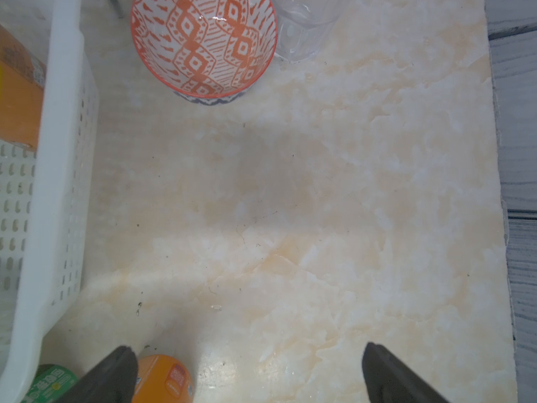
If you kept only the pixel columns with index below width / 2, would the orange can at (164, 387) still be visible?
yes

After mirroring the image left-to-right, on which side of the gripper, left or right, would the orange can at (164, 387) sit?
right

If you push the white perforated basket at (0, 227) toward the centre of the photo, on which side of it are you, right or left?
left

